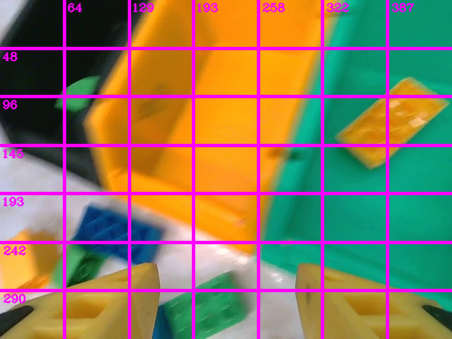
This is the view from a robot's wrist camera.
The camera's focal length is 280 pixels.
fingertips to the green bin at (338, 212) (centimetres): 13.2
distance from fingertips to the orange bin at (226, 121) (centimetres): 16.5
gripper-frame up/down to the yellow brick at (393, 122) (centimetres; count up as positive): 2.2
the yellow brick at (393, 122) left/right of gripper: right
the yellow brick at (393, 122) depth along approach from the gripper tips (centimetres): 11.3
